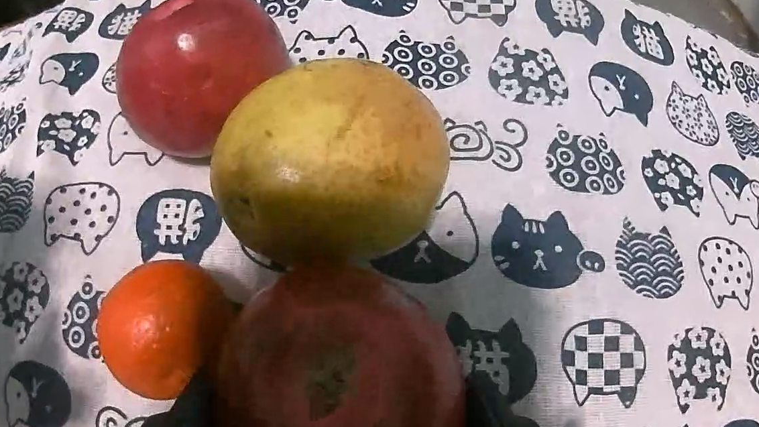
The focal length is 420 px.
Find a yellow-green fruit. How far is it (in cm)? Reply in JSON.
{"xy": [329, 163], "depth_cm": 9.5}
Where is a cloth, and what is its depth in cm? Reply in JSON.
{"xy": [642, 245], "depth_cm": 14.2}
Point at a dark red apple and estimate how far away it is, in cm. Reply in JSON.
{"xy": [202, 48], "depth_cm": 11.8}
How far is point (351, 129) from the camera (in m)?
0.096
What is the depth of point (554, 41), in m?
0.165
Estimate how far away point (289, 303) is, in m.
0.094
